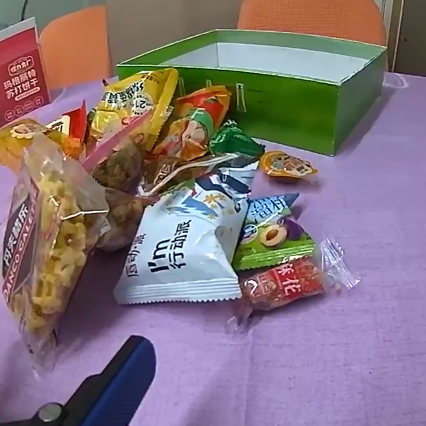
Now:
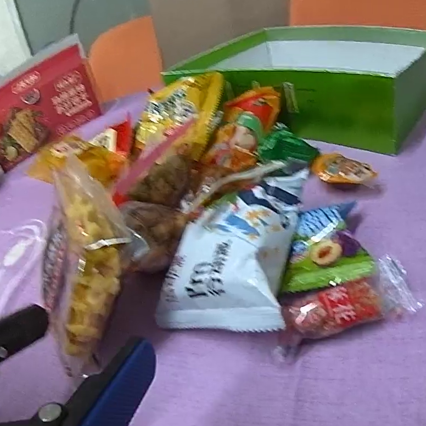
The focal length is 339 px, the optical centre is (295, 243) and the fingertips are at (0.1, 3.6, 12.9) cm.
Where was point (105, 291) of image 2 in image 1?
[74, 264]
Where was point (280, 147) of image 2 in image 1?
[230, 142]
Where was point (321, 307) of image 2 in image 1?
[272, 280]
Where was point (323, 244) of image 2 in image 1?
[270, 227]
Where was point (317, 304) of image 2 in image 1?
[267, 279]
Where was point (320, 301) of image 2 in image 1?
[271, 275]
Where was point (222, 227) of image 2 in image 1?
[180, 209]
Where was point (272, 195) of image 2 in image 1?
[225, 183]
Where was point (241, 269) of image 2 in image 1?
[202, 244]
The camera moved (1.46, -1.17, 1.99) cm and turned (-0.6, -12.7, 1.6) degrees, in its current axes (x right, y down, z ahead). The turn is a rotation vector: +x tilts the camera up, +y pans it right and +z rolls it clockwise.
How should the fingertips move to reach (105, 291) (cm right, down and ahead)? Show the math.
Match in image 1: (74, 264)
Lens distortion: too large to triangulate
Estimated depth: about 13.7 cm
Right of the camera: about -8.8 cm
Down from the camera: about 2.2 cm
From the fingertips = (right, down, depth) - fingertips = (-8.8, 2.2, 13.7) - (0.1, 3.6, 12.9) = (-8.9, -1.4, 0.8) cm
Would closing now pinch that exact spot? no
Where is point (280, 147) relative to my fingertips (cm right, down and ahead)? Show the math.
Match in image 1: (230, 142)
Lens distortion: too large to triangulate
Estimated depth: about 23.4 cm
Right of the camera: about -1.1 cm
Down from the camera: about -6.8 cm
From the fingertips = (right, down, depth) - fingertips = (-1.1, -6.8, 23.4) - (0.1, 3.6, 12.9) = (-1.2, -10.4, 10.5) cm
Would closing now pinch that exact spot? no
